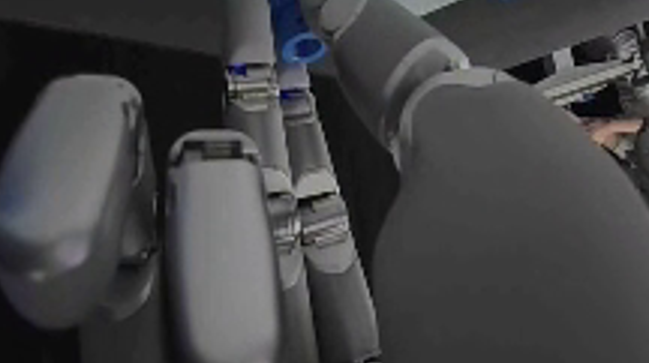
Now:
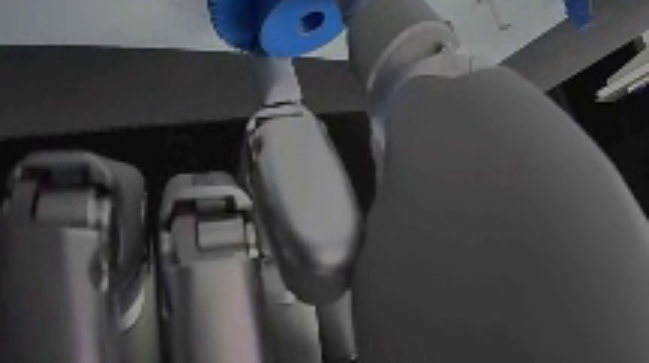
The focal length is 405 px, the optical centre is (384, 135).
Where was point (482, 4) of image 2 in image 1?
out of view
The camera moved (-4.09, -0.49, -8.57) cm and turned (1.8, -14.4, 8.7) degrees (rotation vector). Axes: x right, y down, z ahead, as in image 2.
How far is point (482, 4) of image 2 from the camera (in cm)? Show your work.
Match in image 1: out of view, so can't triangulate
Estimated depth ≈ 23.9 cm
